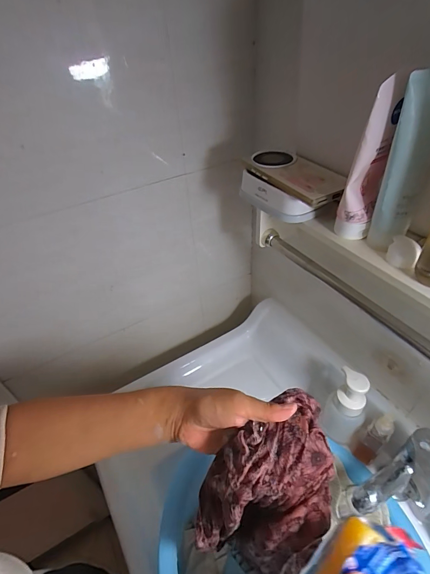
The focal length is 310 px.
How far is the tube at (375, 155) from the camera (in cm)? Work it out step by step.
Opposite edges: (392, 74), (347, 240)
Physical size ≈ 17.8 cm
Size in the image = √((392 − 347)² + (240 − 74)²) = 172 px
Depth = focal length × physical size ÷ size in the image = 310 × 17.8 ÷ 172 = 32.1 cm
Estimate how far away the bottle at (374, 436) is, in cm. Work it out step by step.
Opposite edges: (389, 414), (356, 458)
Physical size ≈ 8.9 cm
Size in the image = √((389 − 356)² + (458 − 414)²) = 55 px
Depth = focal length × physical size ÷ size in the image = 310 × 8.9 ÷ 55 = 50.2 cm
